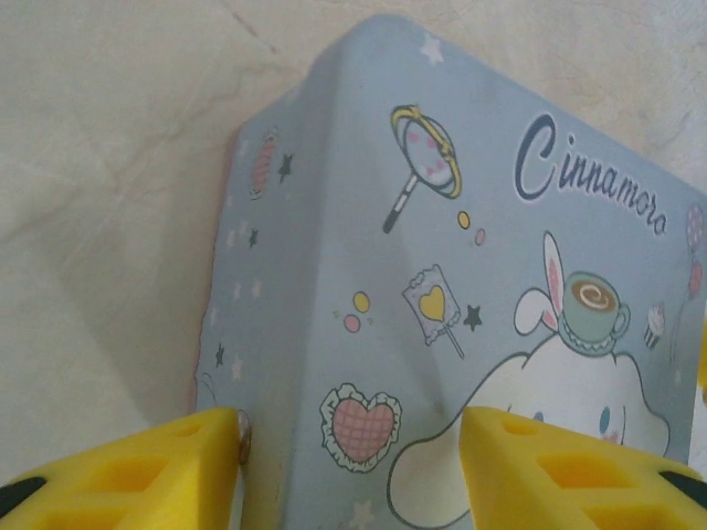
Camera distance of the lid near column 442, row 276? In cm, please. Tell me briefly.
Close to 9.1 cm.

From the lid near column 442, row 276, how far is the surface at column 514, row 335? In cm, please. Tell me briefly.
Around 2.8 cm.

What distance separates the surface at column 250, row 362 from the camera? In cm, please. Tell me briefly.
9.5 cm or so.

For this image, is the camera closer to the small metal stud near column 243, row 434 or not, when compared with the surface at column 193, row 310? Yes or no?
Yes.

